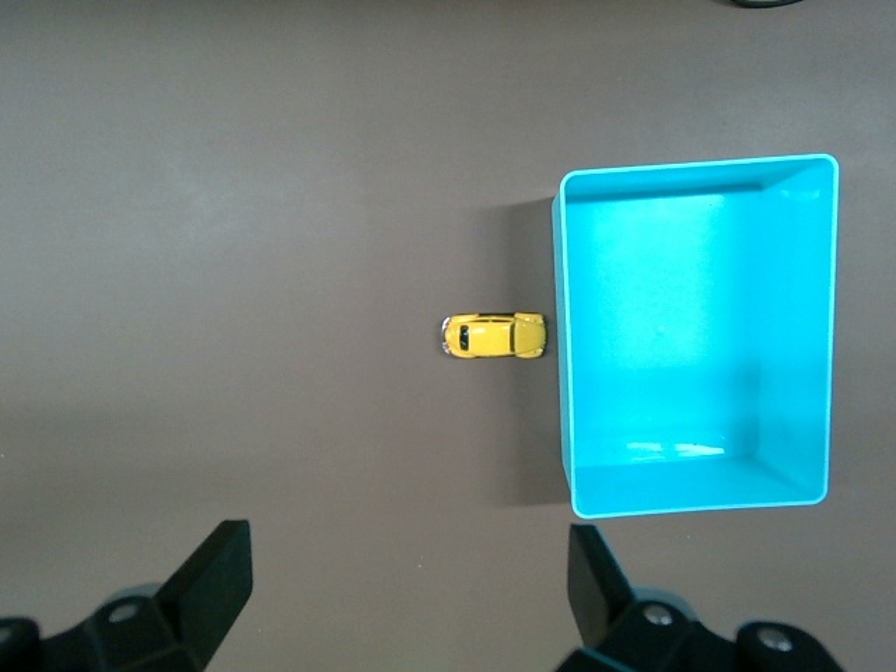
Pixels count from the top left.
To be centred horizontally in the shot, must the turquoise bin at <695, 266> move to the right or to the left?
left
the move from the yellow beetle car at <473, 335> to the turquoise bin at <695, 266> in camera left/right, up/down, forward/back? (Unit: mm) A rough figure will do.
right 237; up 73; forward 20
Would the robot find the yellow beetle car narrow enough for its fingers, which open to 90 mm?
yes
